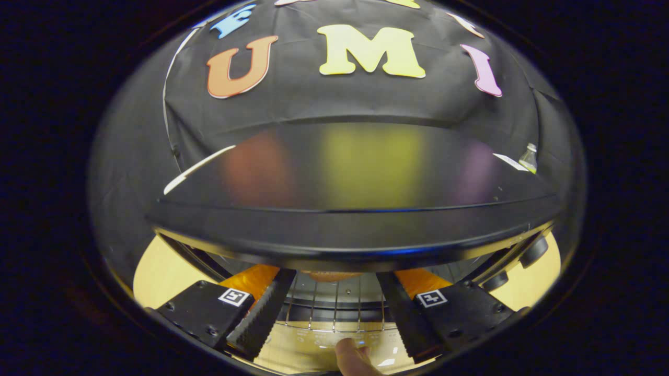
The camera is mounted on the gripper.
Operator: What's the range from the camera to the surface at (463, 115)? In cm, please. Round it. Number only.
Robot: 41
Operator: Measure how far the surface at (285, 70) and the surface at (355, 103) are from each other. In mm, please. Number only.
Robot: 283
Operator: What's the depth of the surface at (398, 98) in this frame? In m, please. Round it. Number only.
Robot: 0.43
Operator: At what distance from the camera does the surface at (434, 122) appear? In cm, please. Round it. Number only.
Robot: 45
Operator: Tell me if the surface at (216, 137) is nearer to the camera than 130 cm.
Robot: Yes.
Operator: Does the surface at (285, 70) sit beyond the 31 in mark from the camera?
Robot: No.
